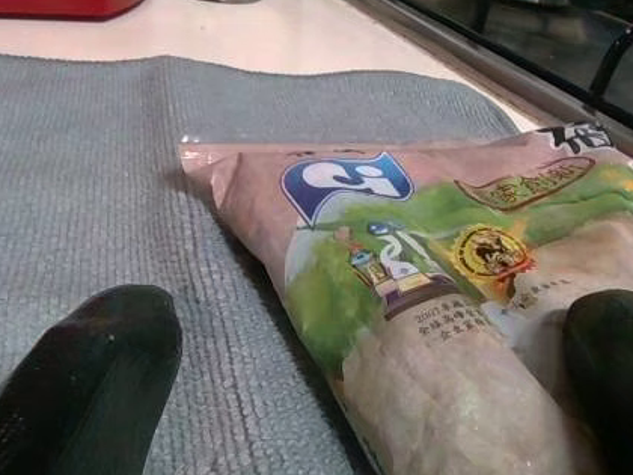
- What's the distance to pixel 55,403 from the camera position, in cm? Format: JSON
- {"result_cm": 6.5}
- What's the distance to pixel 549,412 from the camera position, in cm? Format: JSON
- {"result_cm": 8.5}
- What's the distance to pixel 220,311 from the camera position, in cm? Format: JSON
- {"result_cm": 12.1}
